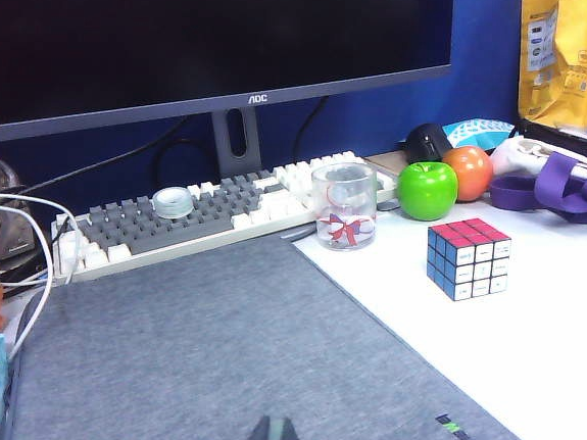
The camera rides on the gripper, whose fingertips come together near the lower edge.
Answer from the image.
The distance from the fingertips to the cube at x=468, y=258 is 14.5 inches.
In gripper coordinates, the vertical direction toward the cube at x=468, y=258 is down.
